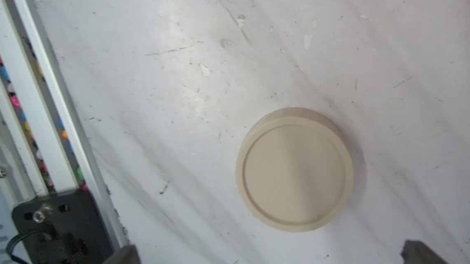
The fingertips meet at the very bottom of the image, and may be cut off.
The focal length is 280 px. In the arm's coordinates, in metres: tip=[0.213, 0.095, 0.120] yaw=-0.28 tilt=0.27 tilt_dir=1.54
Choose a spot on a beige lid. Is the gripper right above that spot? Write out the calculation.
Beige lid: at (293, 169)
Spot straight below the gripper: (280, 152)
Error right in the picture ≈ 0.010 m
Error up in the picture ≈ -0.011 m
Picture right, in the arm's axes = (cos(yaw), sin(yaw)) = (cos(-0.28), sin(-0.28)) = (0.961, -0.276)
Picture up, in the arm's axes = (-sin(yaw), cos(yaw)) = (0.276, 0.961)
Move = error right × picture right + error up × picture up = 0.010 × (0.961, -0.276) + (-0.011) × (0.276, 0.961) = (0.007, -0.013) m
New position = tip + move = (0.213, 0.095) + (0.007, -0.013) = (0.220, 0.082) m
Distance to move = √(0.007² + (-0.013)²) = 0.015 m
Lined up (within 0.02 m)? 0.015 < 0.02, so yes
